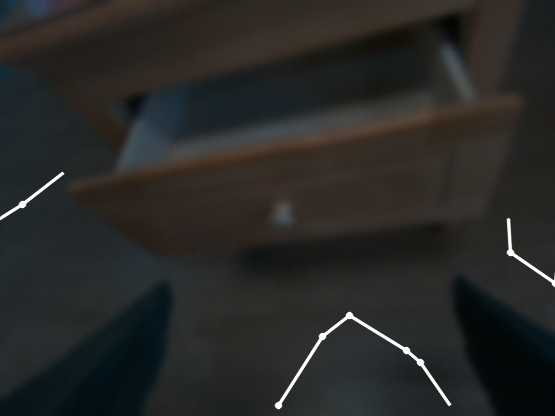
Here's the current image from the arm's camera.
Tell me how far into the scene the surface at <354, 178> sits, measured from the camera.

29.3 cm.

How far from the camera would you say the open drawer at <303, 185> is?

30.2 cm.

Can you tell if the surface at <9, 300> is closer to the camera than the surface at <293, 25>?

No.

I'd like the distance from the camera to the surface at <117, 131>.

40.4 cm.

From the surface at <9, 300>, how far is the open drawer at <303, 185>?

90.0 cm.

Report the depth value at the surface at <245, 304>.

65.0 cm.

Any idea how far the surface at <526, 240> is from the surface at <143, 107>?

61.8 cm.

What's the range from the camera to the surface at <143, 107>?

42.2 cm.

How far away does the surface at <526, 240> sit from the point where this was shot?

56.4 cm.

